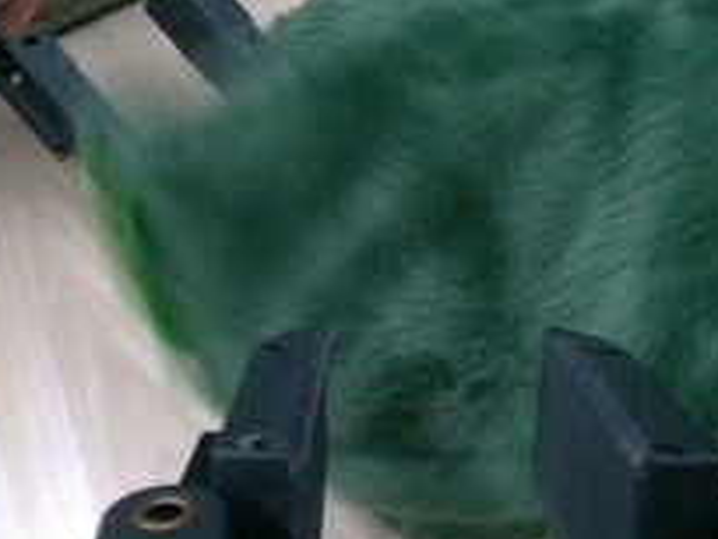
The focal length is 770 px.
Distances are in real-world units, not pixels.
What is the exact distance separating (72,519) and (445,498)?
0.101 meters

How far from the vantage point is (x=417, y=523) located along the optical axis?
0.148 meters

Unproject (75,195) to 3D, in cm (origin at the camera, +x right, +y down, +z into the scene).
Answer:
(-9.7, -2.5, 26.5)

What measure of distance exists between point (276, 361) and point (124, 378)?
0.420 feet

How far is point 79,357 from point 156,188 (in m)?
0.118

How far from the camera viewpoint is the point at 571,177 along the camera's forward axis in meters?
0.123

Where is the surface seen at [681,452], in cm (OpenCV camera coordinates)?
(2.9, 1.7, 6.9)

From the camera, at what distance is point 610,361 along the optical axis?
8.9cm

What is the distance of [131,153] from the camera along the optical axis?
115 millimetres

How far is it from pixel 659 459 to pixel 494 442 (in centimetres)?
4.7

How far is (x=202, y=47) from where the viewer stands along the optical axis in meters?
0.193

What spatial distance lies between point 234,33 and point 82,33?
0.193 metres

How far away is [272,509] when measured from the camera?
6.9 cm

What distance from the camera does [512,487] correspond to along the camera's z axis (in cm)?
11.9

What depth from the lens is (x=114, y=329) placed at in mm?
218

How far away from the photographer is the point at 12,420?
203 mm

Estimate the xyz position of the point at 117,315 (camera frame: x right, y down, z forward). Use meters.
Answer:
(-0.070, 0.014, 0.221)
